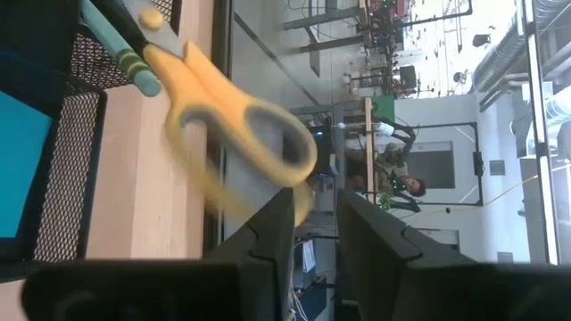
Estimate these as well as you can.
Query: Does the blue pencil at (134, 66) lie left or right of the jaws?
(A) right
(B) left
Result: B
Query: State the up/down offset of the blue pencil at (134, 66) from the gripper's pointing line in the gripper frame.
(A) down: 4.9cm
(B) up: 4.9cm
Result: B
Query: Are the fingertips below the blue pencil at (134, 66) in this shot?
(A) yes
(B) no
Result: A
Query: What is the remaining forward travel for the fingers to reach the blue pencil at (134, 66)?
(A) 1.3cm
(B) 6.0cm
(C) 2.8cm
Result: B
